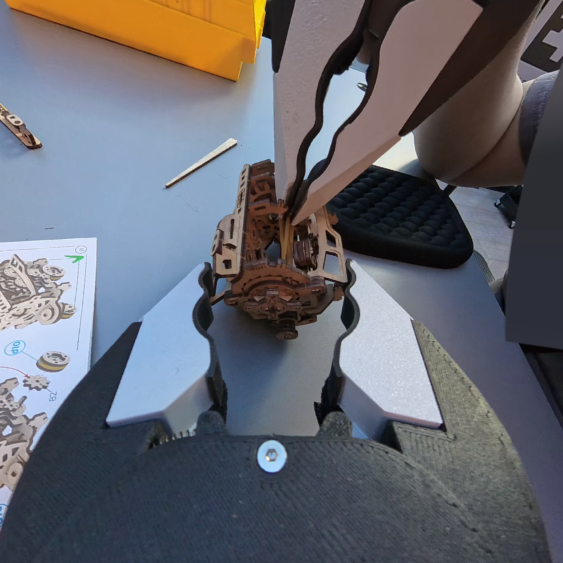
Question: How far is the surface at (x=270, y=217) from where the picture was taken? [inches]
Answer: 5.6 inches

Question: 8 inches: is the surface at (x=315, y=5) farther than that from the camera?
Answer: no

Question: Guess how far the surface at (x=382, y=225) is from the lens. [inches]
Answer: 9.2 inches

